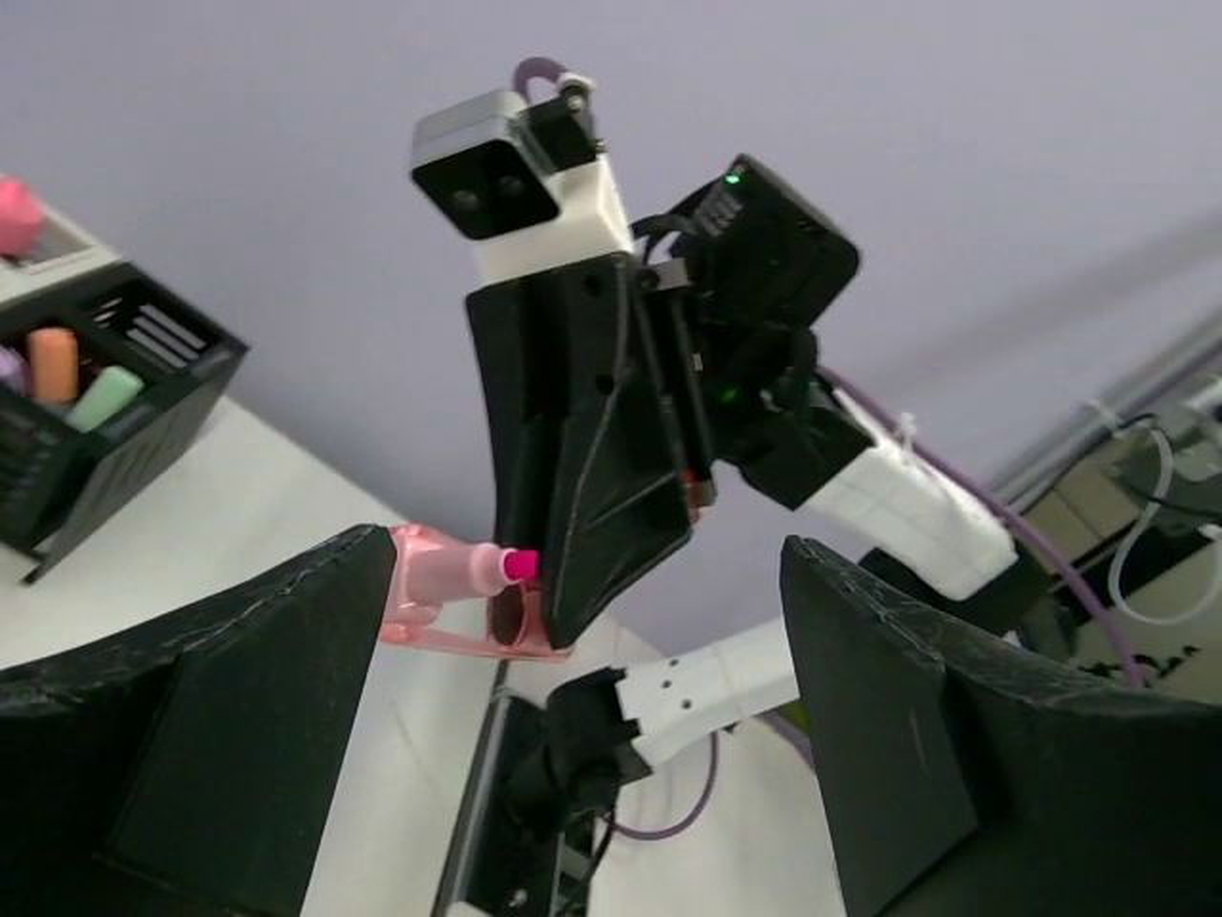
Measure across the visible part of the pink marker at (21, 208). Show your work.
Real span ~ 4.8 cm
Opposite edges: (21, 182), (21, 255)
Span in pixels = 255 - 182 = 73 px
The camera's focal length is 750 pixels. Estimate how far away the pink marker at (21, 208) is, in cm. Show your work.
Depth = focal length * real span / span in pixels = 750 * 4.8 / 73 = 49.3 cm
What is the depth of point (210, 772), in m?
0.09
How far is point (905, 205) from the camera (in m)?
0.65
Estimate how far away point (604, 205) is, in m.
0.26
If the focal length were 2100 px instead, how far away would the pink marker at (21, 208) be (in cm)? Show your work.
Depth = focal length * real span / span in pixels = 2100 * 4.8 / 73 = 138.1 cm
